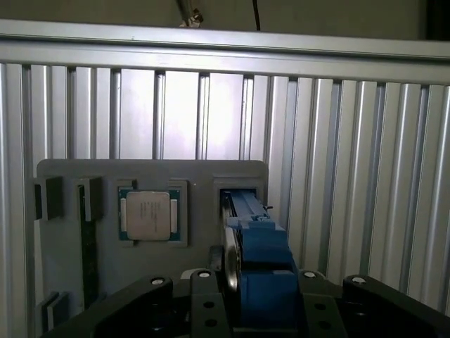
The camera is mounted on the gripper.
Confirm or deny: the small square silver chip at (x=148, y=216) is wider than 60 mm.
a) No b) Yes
a
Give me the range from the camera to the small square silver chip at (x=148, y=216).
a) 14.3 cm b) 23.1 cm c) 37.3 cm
b
